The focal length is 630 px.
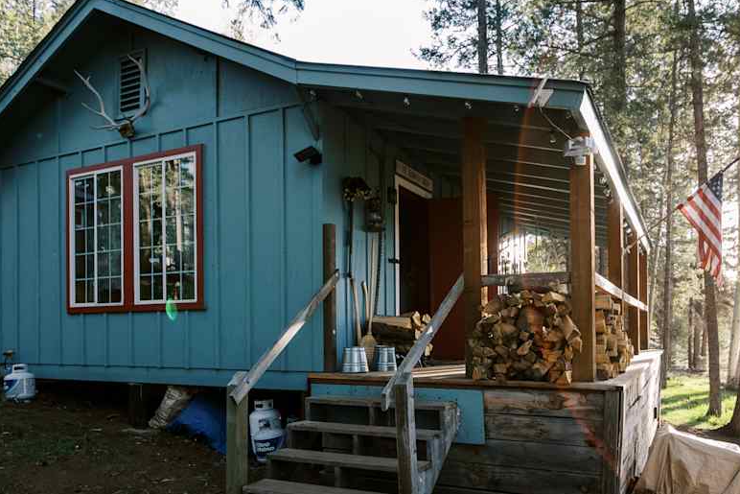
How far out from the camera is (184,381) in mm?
6284

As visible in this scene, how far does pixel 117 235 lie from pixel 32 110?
2.14 metres

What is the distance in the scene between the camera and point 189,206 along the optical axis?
6236mm

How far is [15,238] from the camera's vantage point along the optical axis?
7824 millimetres

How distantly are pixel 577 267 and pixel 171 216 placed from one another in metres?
4.03

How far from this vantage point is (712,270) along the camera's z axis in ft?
25.8

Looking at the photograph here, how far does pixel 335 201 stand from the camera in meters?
5.55

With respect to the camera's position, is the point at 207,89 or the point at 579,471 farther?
the point at 207,89

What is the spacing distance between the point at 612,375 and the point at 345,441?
7.33ft

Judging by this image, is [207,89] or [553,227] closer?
[207,89]

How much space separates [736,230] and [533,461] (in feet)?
58.8

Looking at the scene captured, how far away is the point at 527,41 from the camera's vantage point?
1339cm

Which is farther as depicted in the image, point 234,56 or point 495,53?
point 495,53

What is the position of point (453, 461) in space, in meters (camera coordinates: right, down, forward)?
(0.59, 1.48, 4.32)

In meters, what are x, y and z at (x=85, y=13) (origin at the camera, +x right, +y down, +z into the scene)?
(-2.86, -2.37, 6.51)

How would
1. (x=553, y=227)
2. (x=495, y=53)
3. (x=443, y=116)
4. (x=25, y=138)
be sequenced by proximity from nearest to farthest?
(x=443, y=116)
(x=25, y=138)
(x=553, y=227)
(x=495, y=53)

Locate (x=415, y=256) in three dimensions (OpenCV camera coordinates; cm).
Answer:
(58, 11, 771)

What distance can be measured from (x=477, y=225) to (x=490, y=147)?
160 cm

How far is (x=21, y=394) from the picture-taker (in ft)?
23.9

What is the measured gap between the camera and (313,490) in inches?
155

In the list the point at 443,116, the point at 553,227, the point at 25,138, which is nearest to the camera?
the point at 443,116

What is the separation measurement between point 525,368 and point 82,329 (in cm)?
509

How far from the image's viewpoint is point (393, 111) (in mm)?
5238
